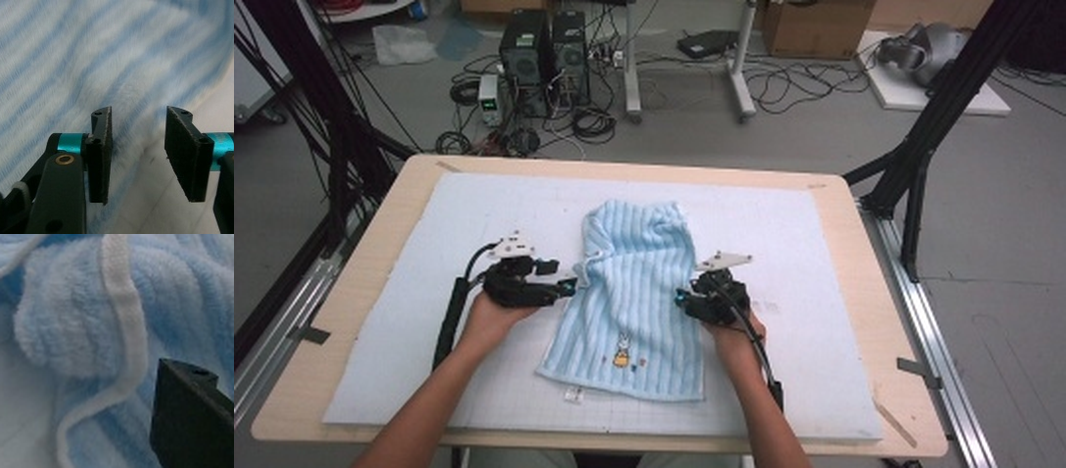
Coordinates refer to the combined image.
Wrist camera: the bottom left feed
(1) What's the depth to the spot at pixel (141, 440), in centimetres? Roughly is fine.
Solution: 13 cm
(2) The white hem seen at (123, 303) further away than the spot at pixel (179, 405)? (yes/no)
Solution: yes
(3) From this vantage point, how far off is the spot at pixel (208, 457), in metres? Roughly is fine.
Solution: 0.08 m
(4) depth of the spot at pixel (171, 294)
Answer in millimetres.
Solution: 136 mm
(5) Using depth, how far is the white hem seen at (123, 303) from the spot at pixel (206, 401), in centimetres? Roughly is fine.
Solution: 4 cm
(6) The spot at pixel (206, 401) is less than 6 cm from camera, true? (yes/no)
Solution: no
